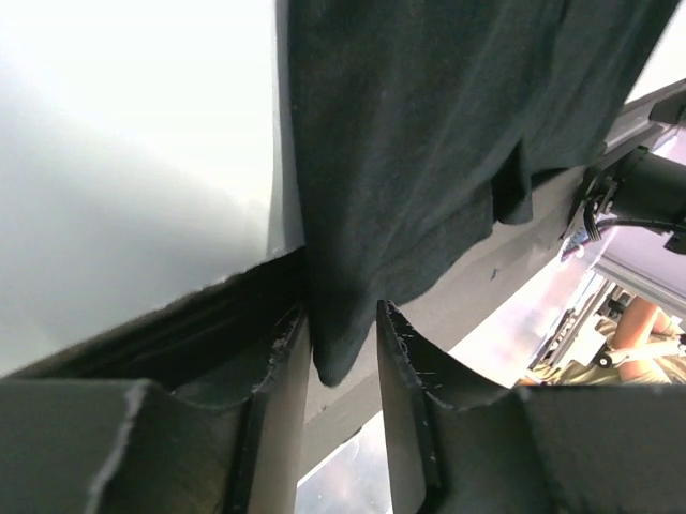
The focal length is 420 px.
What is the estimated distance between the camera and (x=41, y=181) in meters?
0.07

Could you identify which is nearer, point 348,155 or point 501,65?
point 348,155

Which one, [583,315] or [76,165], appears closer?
[76,165]

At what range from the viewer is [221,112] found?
0.09 meters

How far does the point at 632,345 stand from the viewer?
120.1cm

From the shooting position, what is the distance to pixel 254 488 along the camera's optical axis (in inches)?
2.59

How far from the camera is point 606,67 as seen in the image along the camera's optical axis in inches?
9.34

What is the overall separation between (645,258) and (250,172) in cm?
77.4

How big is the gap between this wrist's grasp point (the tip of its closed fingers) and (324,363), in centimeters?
2.5

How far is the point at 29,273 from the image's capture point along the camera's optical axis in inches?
3.00

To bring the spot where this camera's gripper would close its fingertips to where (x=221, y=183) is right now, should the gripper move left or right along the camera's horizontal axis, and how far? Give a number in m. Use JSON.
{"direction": "left", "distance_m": 0.026}

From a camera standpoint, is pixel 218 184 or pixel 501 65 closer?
pixel 218 184

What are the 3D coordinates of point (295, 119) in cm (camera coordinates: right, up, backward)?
(-1.2, 3.2, -10.0)

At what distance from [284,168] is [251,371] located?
5.0 cm

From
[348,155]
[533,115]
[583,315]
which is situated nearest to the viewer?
[348,155]

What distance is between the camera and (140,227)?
87 mm

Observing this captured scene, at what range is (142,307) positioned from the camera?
0.327ft

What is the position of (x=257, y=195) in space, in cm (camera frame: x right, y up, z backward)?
(-2.2, 1.4, -10.5)

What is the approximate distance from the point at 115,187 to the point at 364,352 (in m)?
0.14

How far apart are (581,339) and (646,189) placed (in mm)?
1078

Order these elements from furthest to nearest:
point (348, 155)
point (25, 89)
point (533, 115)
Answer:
point (533, 115), point (348, 155), point (25, 89)

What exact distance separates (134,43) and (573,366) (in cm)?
147.1

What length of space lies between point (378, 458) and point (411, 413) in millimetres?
285

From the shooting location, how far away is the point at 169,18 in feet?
0.24

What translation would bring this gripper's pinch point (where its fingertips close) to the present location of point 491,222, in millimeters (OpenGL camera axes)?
(78, 33, -68)

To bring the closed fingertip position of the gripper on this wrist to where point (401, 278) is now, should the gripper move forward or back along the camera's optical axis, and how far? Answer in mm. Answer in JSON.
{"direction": "forward", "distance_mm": 26}

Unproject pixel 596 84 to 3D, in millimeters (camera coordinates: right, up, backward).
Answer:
(145, 96, -239)
